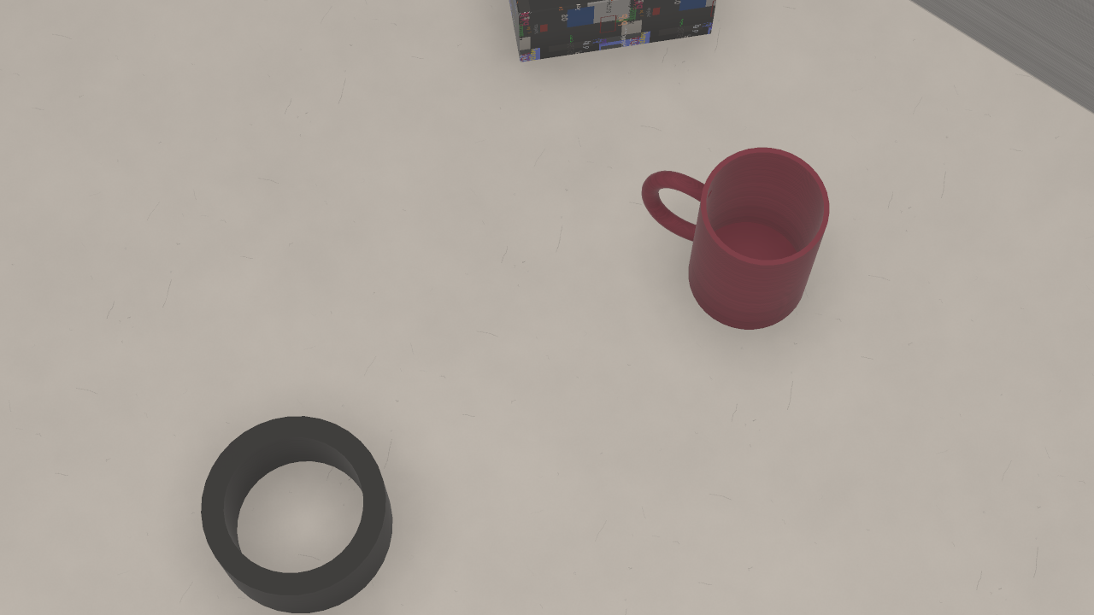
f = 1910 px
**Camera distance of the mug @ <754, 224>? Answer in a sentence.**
The estimated depth of the mug @ <754, 224> from the camera is 114.7 cm.

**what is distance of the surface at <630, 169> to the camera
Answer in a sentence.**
The camera sees the surface at <630, 169> at a depth of 116.4 cm.

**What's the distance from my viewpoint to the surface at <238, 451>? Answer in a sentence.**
The image puts the surface at <238, 451> at a depth of 105.2 cm.

